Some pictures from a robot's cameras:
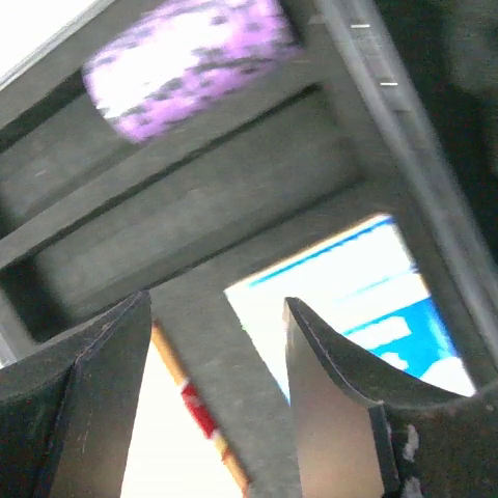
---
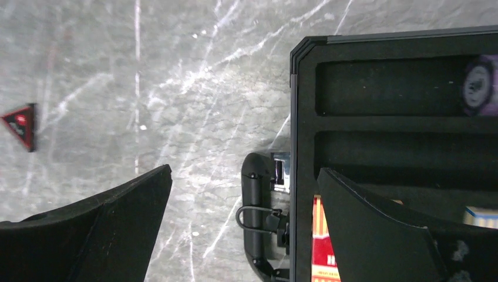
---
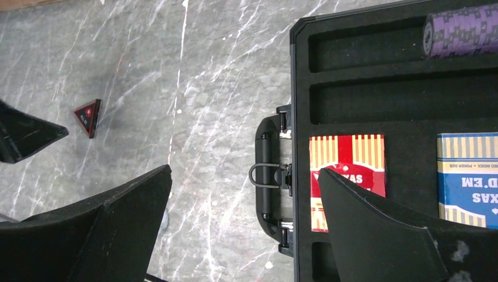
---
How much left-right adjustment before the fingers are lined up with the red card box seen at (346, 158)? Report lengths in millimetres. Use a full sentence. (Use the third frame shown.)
The lateral move that lines the hand up with the red card box seen at (346, 158) is 90 millimetres to the right.
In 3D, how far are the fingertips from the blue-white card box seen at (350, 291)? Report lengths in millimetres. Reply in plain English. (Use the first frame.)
Straight-line range from the fingertips to the blue-white card box seen at (350, 291): 53 millimetres.
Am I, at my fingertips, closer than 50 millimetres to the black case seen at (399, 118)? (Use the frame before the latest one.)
No
